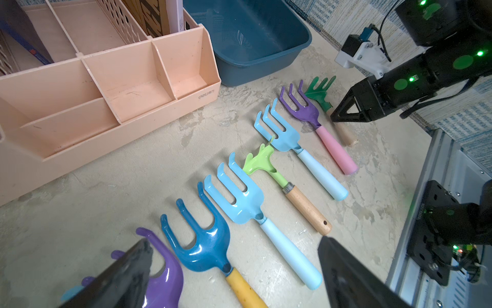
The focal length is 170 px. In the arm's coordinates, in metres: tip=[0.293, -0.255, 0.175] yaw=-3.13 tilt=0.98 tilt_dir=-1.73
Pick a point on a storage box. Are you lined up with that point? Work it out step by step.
Storage box: at (45, 135)
Where the gripper would land if lowered vertically: (210, 247)
Error right in the image ≈ -0.190 m
Error up in the image ≈ 0.100 m
Image right, in the arm's axes = (cos(yaw), sin(yaw)) = (cos(-3.13), sin(-3.13)) = (-1.000, -0.012)
Image up, in the arm's axes = (-sin(yaw), cos(yaw)) = (0.012, -1.000)
Move = error right × image right + error up × image up = -0.190 × (-1.000, -0.012) + 0.100 × (0.012, -1.000) = (0.191, -0.098) m
Goal = tip + move = (0.293, -0.255) + (0.191, -0.098) = (0.484, -0.353) m
Length of the move = √(0.191² + (-0.098)²) = 0.215 m
Lined up (within 0.02 m)? 0.215 ≥ 0.02, so no
